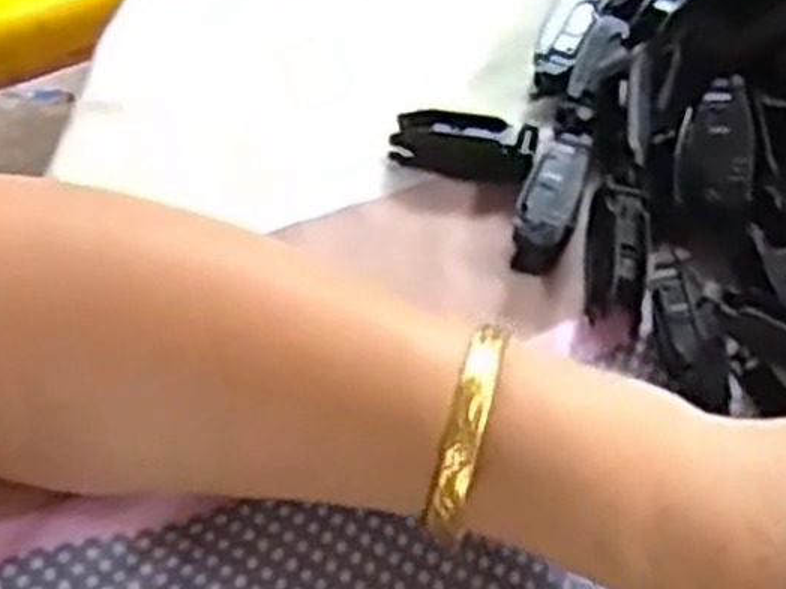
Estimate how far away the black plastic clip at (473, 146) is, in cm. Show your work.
Edges: (389, 136), (534, 155)
Actual span ≈ 4.9 cm
Span in pixels = sqrt((534 - 389)^2 + (155 - 136)^2) = 146 px
Focal length ≈ 1160 px
Distance = focal length * actual span / span in pixels = 1160 * 4.9 / 146 = 38.9 cm
